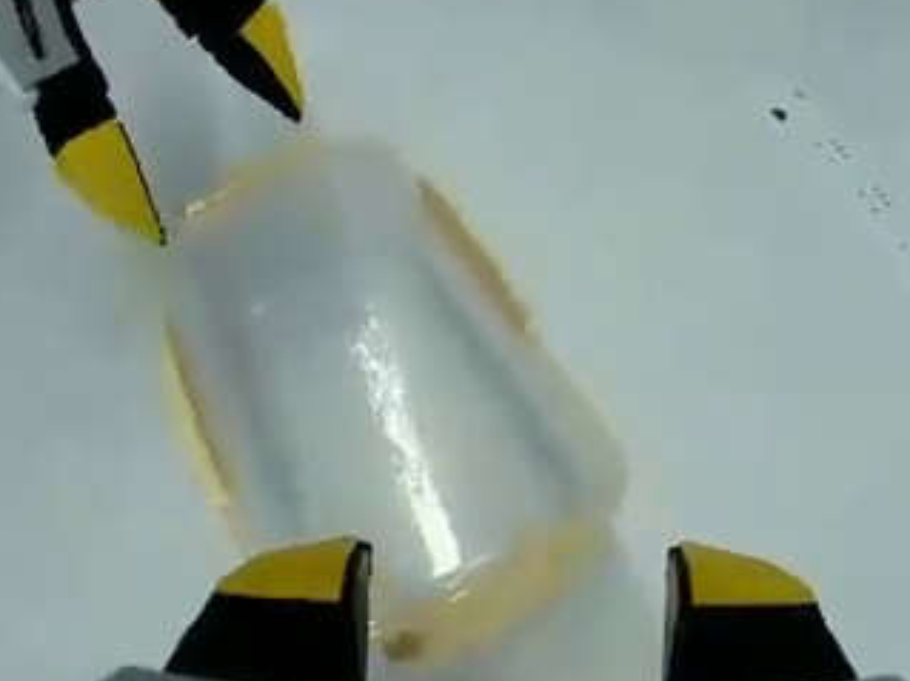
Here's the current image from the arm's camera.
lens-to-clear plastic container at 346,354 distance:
26 cm
